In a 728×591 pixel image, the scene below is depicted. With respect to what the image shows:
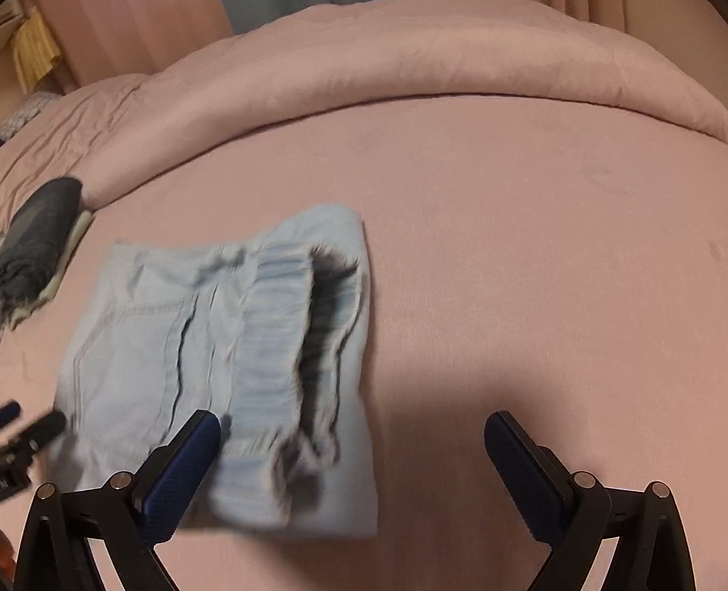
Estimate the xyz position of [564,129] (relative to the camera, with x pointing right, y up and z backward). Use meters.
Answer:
(0.184, 0.156, -0.219)

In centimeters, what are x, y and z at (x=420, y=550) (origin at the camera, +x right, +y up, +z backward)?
(2.3, -9.8, -9.1)

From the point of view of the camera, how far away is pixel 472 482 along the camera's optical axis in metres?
0.10

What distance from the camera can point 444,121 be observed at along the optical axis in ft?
0.84

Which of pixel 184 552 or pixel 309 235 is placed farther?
pixel 309 235

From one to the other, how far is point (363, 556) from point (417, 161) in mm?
247

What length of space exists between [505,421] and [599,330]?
78 millimetres

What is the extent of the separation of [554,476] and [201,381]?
6.20 inches

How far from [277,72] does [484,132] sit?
0.25 meters

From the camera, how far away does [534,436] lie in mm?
105

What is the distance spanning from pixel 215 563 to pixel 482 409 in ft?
0.47

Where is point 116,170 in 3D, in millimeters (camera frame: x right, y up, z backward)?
(-370, 200, -343)

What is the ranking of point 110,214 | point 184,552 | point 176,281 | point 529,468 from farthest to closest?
1. point 110,214
2. point 176,281
3. point 184,552
4. point 529,468

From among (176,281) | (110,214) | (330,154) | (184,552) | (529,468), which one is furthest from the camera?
(110,214)

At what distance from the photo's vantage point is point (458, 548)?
0.291 ft

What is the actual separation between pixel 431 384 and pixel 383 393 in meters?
0.02

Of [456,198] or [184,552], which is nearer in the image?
[184,552]

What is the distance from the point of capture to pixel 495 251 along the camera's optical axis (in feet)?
0.53

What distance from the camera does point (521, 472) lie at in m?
0.07

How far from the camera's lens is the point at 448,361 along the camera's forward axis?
0.13 meters

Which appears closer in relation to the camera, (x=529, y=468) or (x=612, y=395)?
(x=529, y=468)

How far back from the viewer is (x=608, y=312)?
0.12 m

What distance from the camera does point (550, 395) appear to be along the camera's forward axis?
11.3 cm
